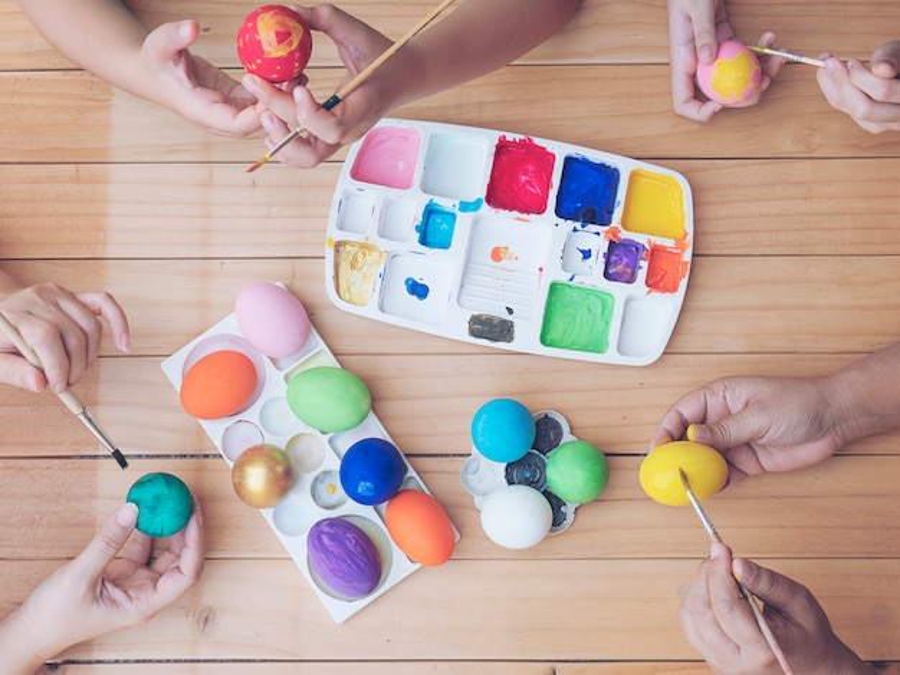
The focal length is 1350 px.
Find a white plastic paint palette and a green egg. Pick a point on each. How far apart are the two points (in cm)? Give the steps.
White plastic paint palette: pixel (509, 240), depth ≈ 93.3 cm
Green egg: pixel (329, 398), depth ≈ 88.8 cm
Gap across the image ≈ 16.1 cm
Depth gap = 93.3 - 88.8 = 4.5 cm
Straight-line distance = √(gap across the image² + depth gap²) = √(16.1² + 4.5²) = 16.7 cm
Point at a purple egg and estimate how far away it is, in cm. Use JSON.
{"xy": [344, 557], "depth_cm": 87.9}
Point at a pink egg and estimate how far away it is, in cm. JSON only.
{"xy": [272, 319], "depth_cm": 89.6}
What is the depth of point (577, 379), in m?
0.932
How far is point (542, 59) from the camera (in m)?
0.960
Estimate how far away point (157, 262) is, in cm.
93.9
